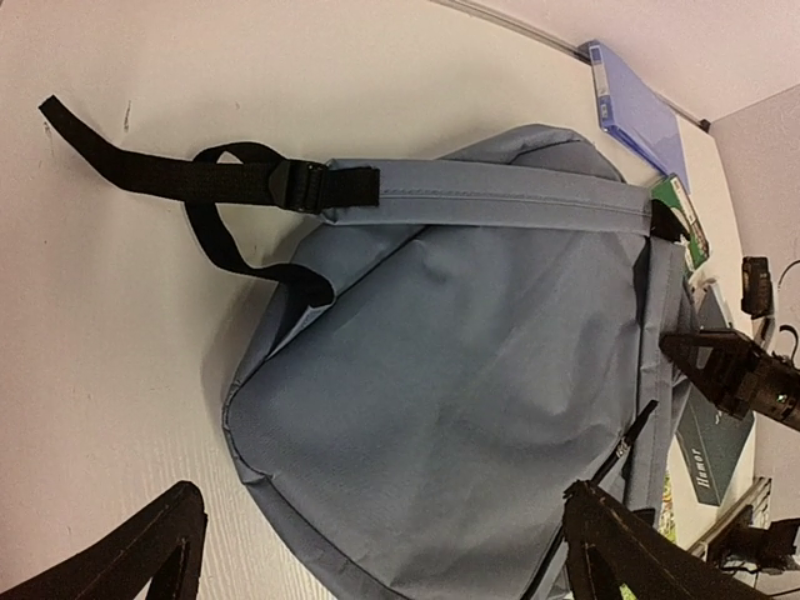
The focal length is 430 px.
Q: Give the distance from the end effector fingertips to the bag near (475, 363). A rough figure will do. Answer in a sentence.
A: The gap is 203 millimetres.
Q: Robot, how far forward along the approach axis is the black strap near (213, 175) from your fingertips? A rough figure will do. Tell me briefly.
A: Approximately 193 millimetres.
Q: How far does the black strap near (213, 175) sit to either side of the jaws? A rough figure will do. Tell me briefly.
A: About 110 millimetres left.
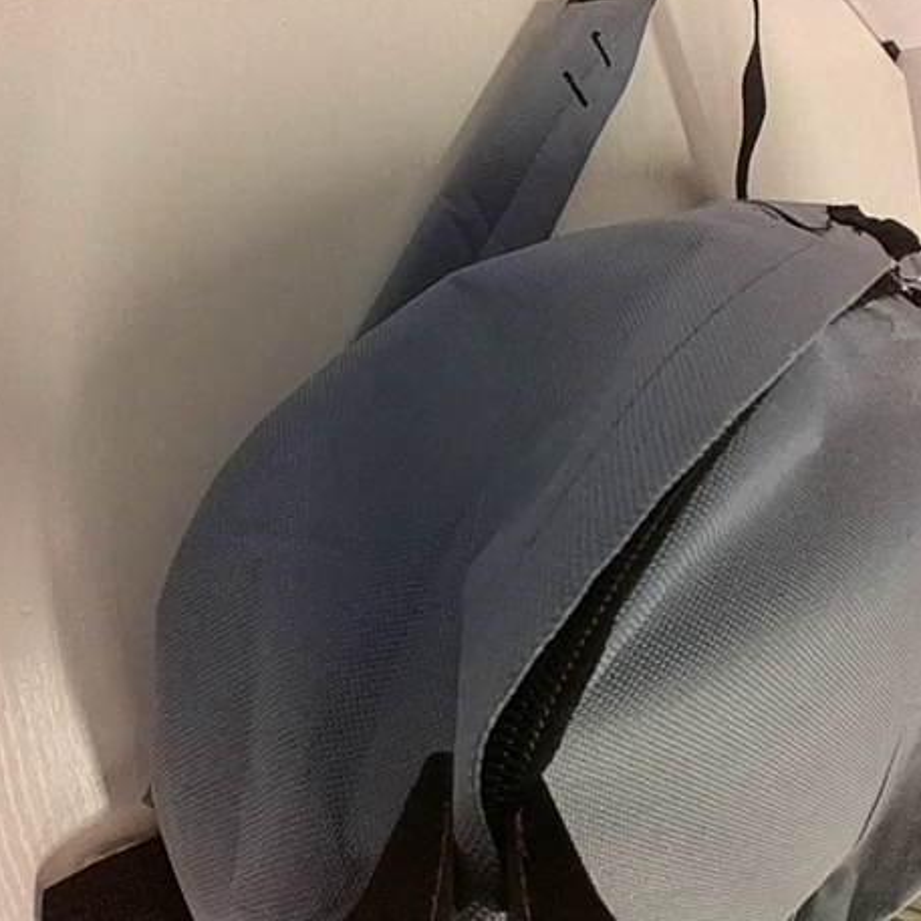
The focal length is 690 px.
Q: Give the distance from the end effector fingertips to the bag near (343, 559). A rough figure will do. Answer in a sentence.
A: The gap is 47 millimetres.
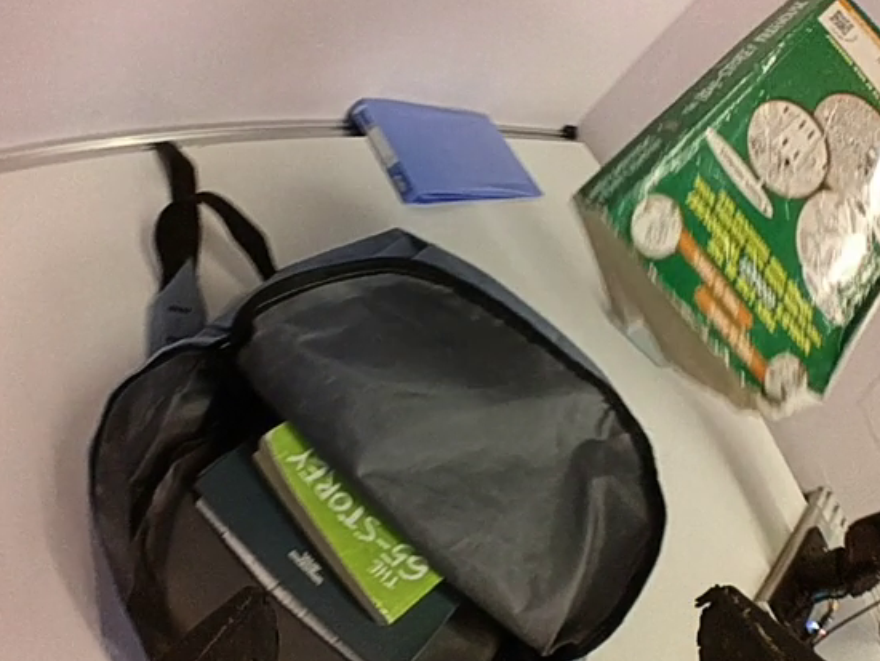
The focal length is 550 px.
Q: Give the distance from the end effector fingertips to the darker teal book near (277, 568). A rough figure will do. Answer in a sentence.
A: The gap is 252 millimetres.
